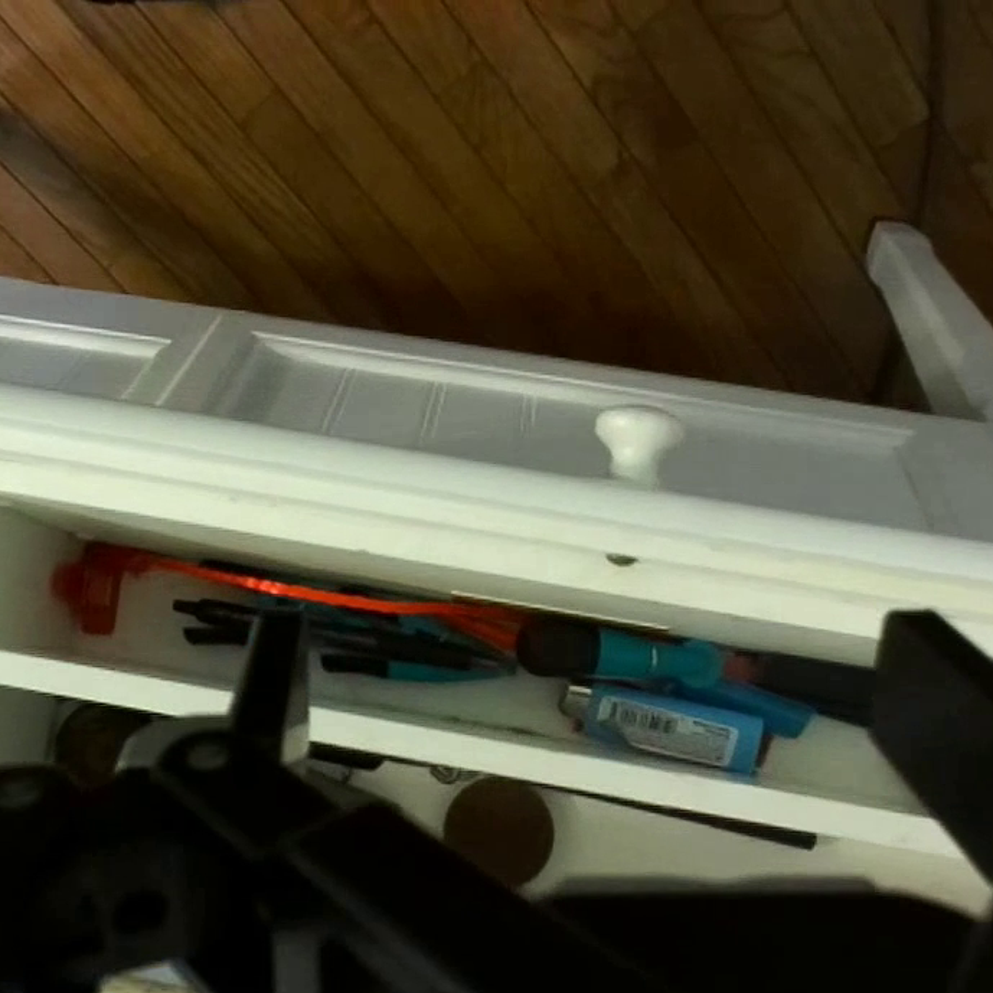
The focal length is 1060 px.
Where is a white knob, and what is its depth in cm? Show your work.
Location: (639, 440)
Edge pixels: (624, 482), (645, 407)
Size in the image = √((645 − 624)² + (482 − 407)²) = 78 px
True size ≈ 2.5 cm
Distance = focal length × true size / size in the image = 1060 × 2.5 / 78 = 34.0 cm
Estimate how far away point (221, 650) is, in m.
0.458
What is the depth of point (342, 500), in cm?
33.4
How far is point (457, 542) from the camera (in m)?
0.342
